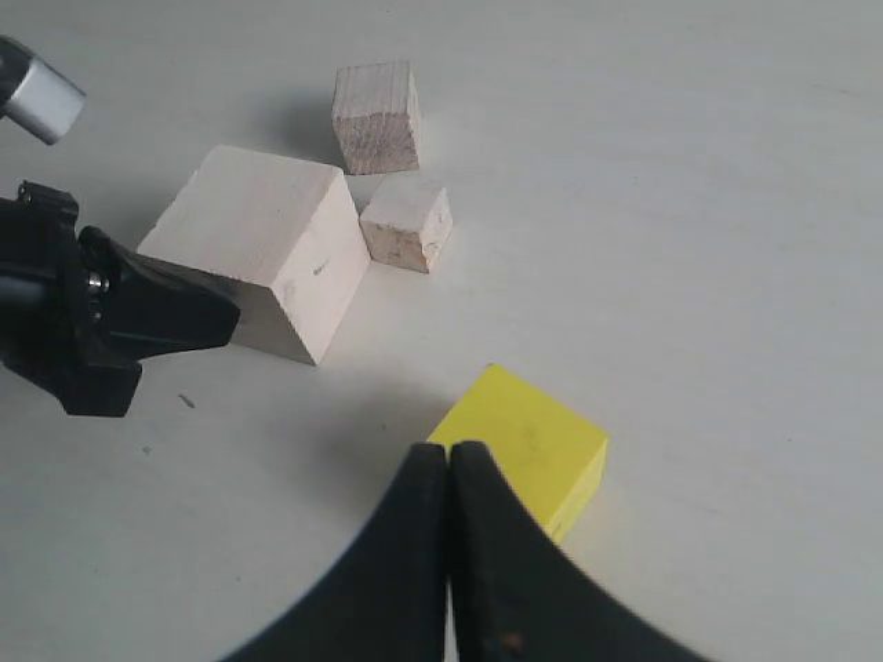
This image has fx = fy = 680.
**Which sideways nudge to the yellow cube @ <549, 454> is the risky one with the smallest pale wooden cube @ <406, 221> nearby, left or right from the camera's view?**
left

**In image coordinates where y increases downward, which object has the bigger y value: the yellow cube @ <549, 454> or the small wooden cube @ <265, 224>?**
the yellow cube

**Project the centers of the small wooden cube @ <265, 224> and the yellow cube @ <549, 454> onto the image's horizontal axis. Which end of the resulting interval, left or right, comes from the yellow cube @ <549, 454>?**
right

**Which one, the small wooden cube @ <265, 224> or the smallest pale wooden cube @ <406, 221>, is not the rightmost of the two?**
the small wooden cube

